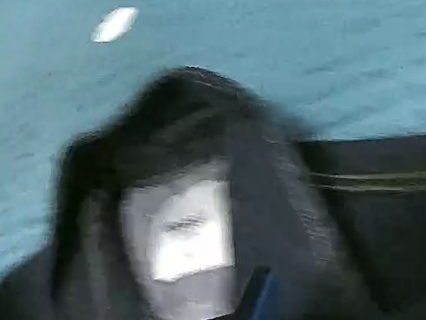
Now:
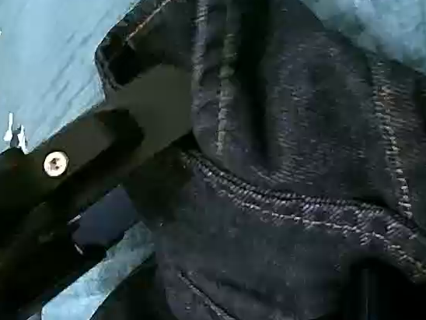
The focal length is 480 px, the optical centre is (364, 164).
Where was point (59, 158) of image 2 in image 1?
moved
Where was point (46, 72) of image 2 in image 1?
[11, 96]
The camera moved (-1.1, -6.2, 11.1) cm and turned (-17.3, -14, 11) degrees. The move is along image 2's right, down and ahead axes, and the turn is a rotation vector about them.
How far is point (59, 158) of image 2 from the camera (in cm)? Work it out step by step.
Same point in image 1: it moved, so can't triangulate
Estimated depth ≈ 10.6 cm
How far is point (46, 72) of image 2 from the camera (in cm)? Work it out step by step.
Same point in image 1: (11, 96)
Lens distortion: too large to triangulate
Estimated depth ≈ 36.2 cm
